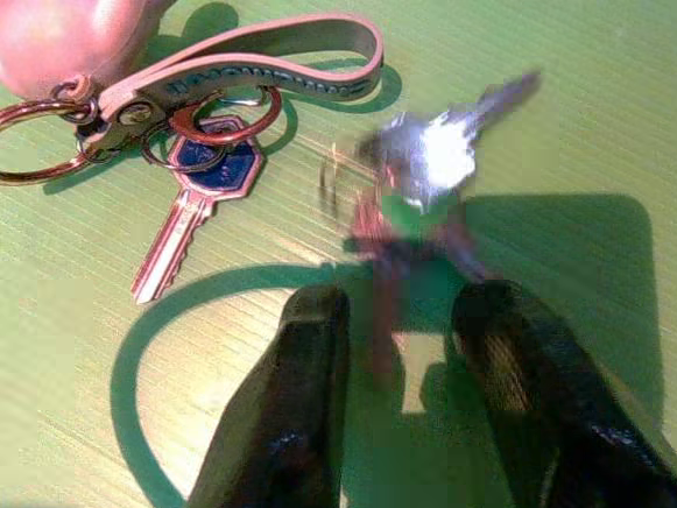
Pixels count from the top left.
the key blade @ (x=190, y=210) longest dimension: 2.9cm
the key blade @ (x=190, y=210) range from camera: 11.2cm
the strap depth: 9.7cm
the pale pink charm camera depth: 9.7cm
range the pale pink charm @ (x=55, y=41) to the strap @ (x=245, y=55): 3.9cm
